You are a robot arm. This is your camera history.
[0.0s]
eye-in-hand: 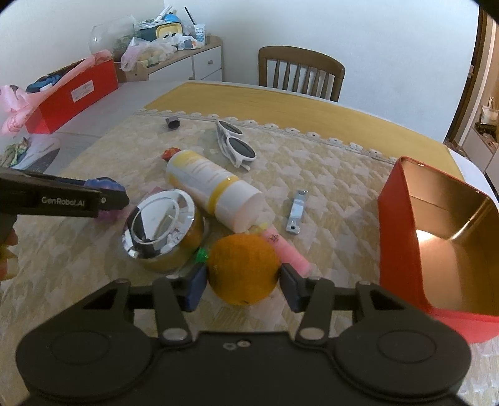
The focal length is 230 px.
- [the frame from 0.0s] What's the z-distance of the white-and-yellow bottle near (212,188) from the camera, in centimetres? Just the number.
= 20.2
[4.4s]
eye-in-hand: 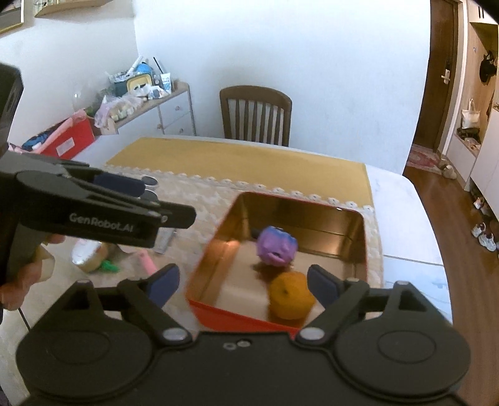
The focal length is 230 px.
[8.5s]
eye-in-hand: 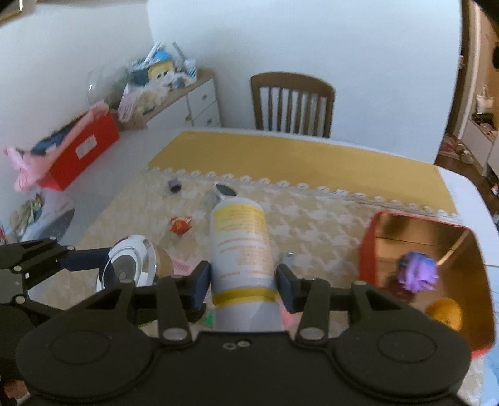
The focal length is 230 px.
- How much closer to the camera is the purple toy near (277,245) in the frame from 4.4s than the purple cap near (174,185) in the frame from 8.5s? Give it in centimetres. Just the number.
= 13.9
